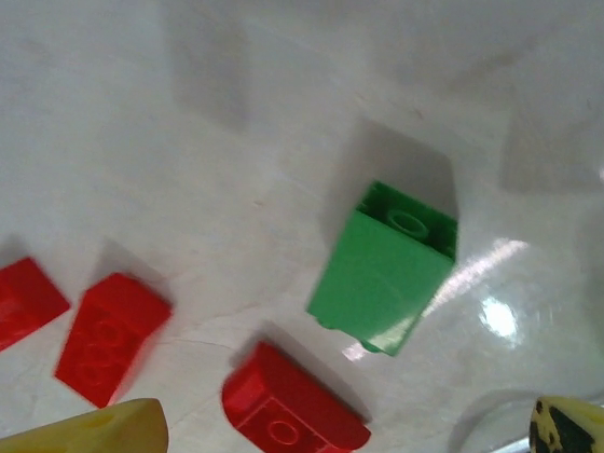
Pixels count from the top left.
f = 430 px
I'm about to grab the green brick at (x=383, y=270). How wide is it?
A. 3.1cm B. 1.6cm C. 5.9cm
A. 3.1cm
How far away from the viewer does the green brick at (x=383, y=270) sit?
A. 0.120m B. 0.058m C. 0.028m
A. 0.120m
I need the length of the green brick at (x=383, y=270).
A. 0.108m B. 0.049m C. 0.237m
B. 0.049m
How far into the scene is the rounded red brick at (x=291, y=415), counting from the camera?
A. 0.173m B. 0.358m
A. 0.173m
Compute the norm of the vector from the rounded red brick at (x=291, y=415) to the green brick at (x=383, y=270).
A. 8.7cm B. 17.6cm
A. 8.7cm
